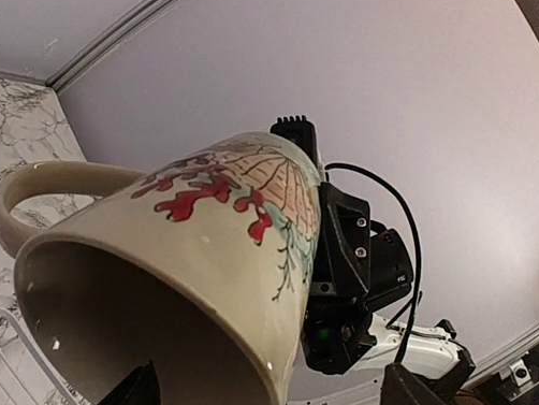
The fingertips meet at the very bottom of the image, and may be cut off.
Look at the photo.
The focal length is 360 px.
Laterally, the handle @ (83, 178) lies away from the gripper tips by 7.5 cm to the left.
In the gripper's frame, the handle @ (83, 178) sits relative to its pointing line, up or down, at 3.8 cm up.
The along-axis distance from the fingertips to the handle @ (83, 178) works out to 6.2 cm.
